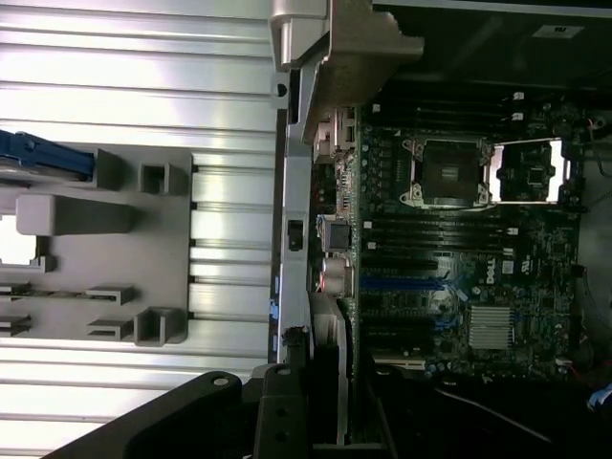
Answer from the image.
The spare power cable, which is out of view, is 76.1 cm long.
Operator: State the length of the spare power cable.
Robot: 76.1 cm
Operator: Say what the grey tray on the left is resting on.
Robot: The grey tray is resting on a ribbed, silvery metal surface.
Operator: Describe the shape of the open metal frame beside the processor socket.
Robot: The open metal frame is roughly rectangular with a hollow middle.
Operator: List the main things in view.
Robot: Circuit board, computer case, grey tray, ribbed metal surface, black gripper
Operator: Work out how far the dark green motherboard at <459, 239> is from the camera's viewpoint. In metres, please. Roughly is fine. Reply in plain English.
Robot: Relative to the camera, the dark green motherboard at <459, 239> sits at a depth of 0.39 meters.
